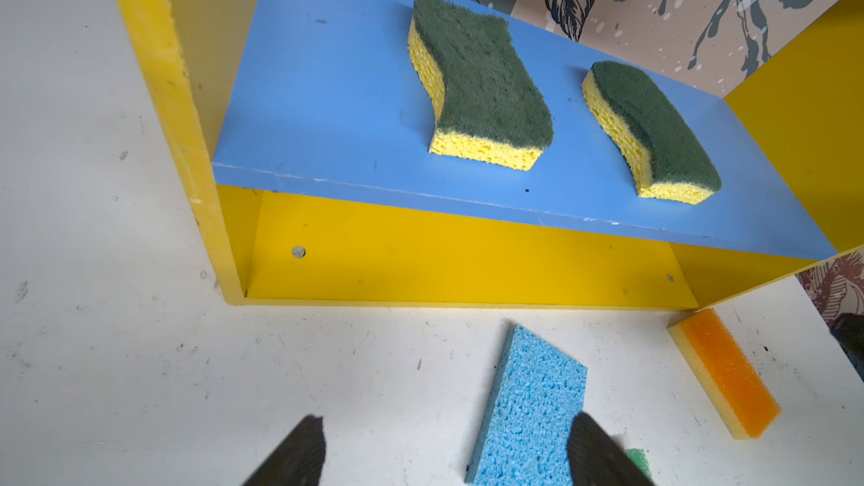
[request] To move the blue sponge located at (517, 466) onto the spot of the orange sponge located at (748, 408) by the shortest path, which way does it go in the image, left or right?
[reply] right
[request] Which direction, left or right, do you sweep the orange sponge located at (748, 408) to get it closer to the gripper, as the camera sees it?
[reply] left
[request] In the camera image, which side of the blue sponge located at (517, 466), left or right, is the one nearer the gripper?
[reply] left
